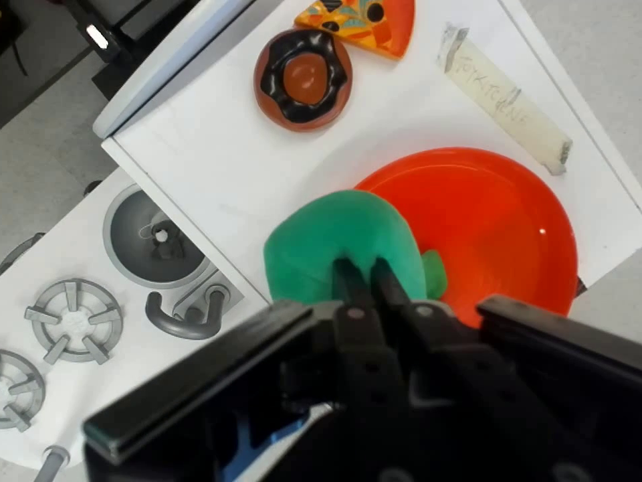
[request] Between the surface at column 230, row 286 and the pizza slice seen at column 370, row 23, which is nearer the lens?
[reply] the pizza slice seen at column 370, row 23
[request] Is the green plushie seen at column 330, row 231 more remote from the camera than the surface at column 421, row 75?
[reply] nope
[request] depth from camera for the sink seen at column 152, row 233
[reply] around 73.2 cm
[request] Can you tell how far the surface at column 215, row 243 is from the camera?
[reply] around 32.7 cm
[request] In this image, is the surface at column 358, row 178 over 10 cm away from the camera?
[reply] yep
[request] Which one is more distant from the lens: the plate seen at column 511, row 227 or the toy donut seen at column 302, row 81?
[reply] the plate
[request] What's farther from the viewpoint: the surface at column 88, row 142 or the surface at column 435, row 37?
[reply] the surface at column 88, row 142
